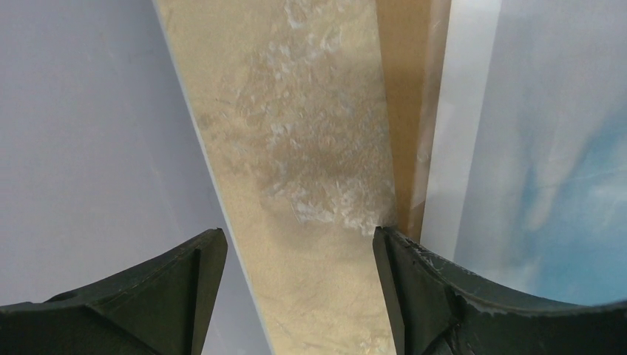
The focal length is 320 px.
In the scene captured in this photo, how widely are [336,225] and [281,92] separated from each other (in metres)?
0.069

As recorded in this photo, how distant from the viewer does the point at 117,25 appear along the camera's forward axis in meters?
0.168

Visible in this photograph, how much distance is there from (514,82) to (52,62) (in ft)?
0.644

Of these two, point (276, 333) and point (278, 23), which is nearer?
point (278, 23)

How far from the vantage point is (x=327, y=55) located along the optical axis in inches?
5.07

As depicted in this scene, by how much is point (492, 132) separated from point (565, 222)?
0.138 feet

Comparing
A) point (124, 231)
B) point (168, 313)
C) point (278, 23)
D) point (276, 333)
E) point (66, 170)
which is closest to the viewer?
point (168, 313)

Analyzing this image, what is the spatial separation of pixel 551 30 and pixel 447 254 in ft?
0.292

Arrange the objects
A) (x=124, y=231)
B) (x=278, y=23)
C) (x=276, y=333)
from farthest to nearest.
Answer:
(x=276, y=333) → (x=124, y=231) → (x=278, y=23)

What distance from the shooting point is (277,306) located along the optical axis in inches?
8.09

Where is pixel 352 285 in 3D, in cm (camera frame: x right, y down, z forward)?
(1.8, 5.6, 17.1)

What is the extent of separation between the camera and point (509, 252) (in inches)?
4.94

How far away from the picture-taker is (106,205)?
16.9 cm

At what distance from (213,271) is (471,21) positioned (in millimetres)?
132

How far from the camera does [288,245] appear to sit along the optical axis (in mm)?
179

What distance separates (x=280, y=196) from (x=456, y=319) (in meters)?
0.111

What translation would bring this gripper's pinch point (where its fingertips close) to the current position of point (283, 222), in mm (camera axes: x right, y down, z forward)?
(-11, -2, 26)

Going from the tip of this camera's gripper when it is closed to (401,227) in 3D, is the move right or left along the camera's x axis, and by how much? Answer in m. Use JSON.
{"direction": "right", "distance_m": 0.045}

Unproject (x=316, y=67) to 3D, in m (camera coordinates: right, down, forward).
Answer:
(-0.001, -0.047, 0.133)

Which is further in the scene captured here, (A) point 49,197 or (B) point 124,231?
(B) point 124,231

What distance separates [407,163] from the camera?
0.131 m

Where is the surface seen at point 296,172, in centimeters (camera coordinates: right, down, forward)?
(-1.1, -0.4, 15.8)

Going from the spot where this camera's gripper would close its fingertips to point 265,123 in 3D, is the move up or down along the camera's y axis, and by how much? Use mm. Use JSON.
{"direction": "up", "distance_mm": 52}

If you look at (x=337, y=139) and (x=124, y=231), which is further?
(x=124, y=231)

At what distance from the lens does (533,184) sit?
0.369ft

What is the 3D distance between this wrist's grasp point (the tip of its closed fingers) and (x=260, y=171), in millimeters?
42

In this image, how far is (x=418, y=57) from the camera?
0.373 ft
